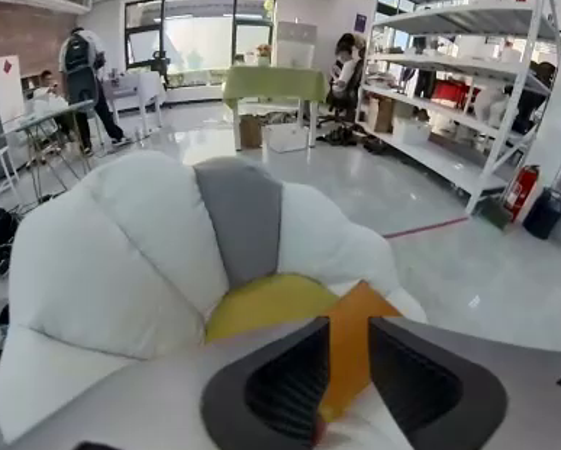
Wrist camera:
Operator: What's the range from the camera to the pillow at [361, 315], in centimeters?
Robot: 39.5 centimeters.
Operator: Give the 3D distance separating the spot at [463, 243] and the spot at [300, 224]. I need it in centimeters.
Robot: 99.6 centimeters.
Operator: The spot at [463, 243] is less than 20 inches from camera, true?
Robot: No.
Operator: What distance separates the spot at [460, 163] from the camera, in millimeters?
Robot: 1450 millimeters.
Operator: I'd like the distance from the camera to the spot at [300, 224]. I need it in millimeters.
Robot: 611 millimeters.
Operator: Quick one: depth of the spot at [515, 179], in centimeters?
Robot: 91.0 centimeters.
